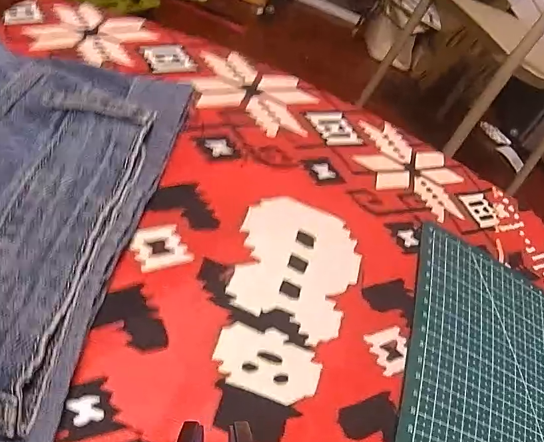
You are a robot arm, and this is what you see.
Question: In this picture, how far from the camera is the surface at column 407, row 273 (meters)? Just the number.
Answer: 0.285

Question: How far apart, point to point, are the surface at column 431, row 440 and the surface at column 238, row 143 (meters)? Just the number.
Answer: 0.203

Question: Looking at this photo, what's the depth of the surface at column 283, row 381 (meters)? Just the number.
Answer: 0.212

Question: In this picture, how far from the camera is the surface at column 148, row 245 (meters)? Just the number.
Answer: 0.234

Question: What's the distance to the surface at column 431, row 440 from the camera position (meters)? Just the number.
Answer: 0.217

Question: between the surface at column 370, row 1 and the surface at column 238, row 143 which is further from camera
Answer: surface at column 370, row 1

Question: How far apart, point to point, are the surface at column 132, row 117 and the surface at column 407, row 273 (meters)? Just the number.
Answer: 0.176

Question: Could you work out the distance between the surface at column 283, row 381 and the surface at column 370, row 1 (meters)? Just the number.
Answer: 1.774

